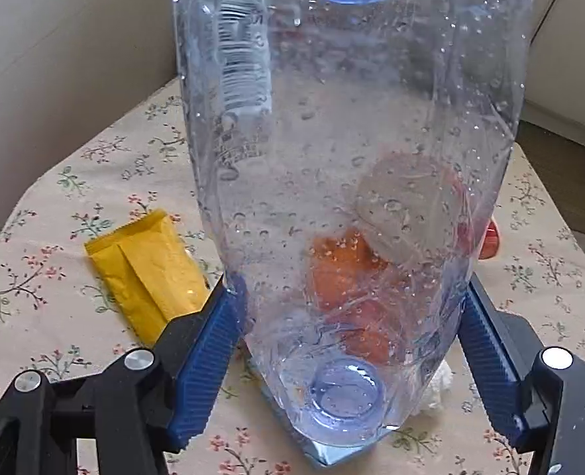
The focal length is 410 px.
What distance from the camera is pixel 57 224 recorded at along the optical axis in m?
0.310

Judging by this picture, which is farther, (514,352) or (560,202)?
(560,202)

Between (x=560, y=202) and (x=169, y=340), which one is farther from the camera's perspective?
(x=560, y=202)

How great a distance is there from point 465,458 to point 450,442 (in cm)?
1.9

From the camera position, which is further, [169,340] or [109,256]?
[109,256]

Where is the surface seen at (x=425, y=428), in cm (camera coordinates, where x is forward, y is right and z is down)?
(27.0, 9.2, 14.5)

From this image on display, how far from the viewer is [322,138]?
0.068m

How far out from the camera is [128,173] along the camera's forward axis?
0.360m

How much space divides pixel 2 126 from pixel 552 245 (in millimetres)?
657

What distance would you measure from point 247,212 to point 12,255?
306 millimetres

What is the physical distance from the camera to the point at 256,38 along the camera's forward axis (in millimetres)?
59

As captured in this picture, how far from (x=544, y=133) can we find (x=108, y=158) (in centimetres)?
113.3

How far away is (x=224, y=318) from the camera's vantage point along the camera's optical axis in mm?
102

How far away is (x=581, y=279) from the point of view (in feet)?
1.234

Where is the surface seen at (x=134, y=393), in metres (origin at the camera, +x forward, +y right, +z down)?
(0.071, -0.031, 0.031)

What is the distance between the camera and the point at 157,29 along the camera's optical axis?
2.226 ft

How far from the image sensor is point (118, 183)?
35.1 centimetres

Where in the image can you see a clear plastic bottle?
(349, 151)

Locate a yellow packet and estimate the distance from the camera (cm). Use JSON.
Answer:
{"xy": [144, 269], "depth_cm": 29.0}
